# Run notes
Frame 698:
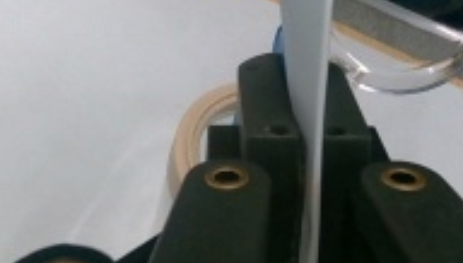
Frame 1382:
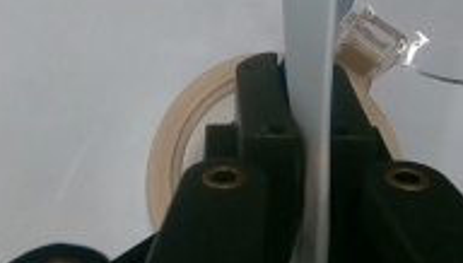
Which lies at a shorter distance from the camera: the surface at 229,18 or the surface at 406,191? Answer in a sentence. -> The surface at 406,191 sits closer.
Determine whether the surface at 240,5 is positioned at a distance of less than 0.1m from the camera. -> no
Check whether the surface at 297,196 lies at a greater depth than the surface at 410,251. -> yes
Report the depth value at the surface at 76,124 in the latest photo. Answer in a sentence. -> I'd say 0.247m.
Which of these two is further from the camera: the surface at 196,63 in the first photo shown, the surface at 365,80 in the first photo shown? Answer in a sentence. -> The surface at 196,63 in the first photo shown is further away.
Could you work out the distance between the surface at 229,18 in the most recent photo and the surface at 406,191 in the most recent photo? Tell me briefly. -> Somewhere around 0.207m.
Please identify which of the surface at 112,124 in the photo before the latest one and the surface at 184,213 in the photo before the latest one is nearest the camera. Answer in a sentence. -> The surface at 184,213 in the photo before the latest one is nearer.
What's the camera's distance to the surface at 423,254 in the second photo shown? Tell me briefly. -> Approximately 0.063m.
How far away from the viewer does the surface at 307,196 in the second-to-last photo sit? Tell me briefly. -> Maybe 0.088m.
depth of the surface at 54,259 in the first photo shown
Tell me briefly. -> 0.065m or so.
